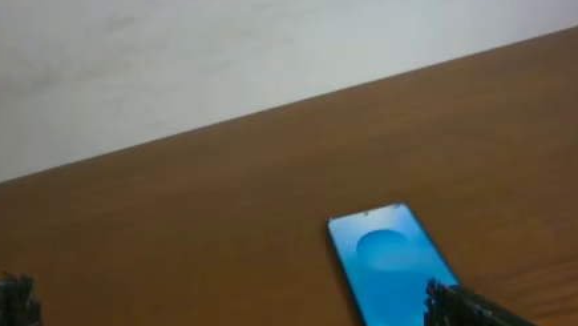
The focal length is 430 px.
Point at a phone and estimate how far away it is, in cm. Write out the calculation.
Pixel: (392, 261)
Endpoints: (359, 309), (452, 273)
Apparent size = √((452 - 359)² + (309 - 273)²) = 100 px
Actual size ≈ 7.6 cm
Depth = focal length × actual size / apparent size = 430 × 7.6 / 100 = 32.7 cm
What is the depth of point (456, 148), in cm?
46.5
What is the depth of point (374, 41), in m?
0.619
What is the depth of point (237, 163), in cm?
53.6
